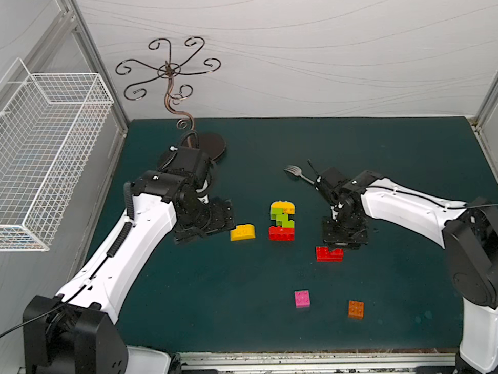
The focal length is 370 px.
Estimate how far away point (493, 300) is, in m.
0.513
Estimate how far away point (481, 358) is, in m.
0.625
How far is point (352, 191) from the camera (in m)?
0.682
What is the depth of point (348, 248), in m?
0.836
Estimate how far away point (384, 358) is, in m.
0.818
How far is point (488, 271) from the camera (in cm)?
51.3
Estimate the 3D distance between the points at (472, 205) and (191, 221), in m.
0.465
